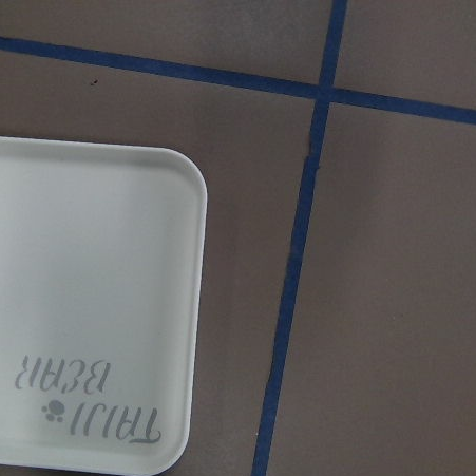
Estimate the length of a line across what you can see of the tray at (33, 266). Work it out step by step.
Real size ≈ 22.6 cm
Edges: (14, 464), (36, 140)
Apparent size = √((36 − 14)² + (464 − 140)²) = 325 px
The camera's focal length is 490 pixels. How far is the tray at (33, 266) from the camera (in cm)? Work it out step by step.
Depth = focal length × real size / apparent size = 490 × 22.6 / 325 = 34.1 cm
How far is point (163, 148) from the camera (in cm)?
33.8
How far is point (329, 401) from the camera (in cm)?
34.2
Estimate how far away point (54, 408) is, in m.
0.344
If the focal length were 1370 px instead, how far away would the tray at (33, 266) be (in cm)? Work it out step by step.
Depth = focal length × real size / apparent size = 1370 × 22.6 / 325 = 95.3 cm
